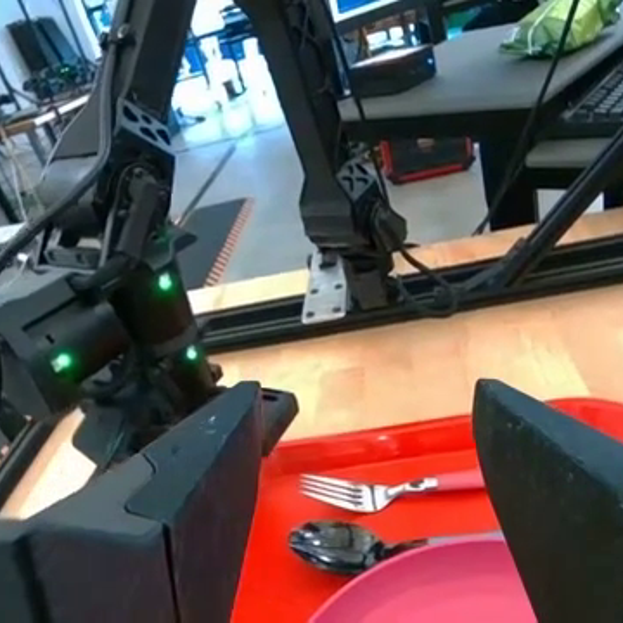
For alignment with the red tray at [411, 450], the direction of travel is right.
The remaining forward travel before the fingers are even with the red tray is 11.5 inches.
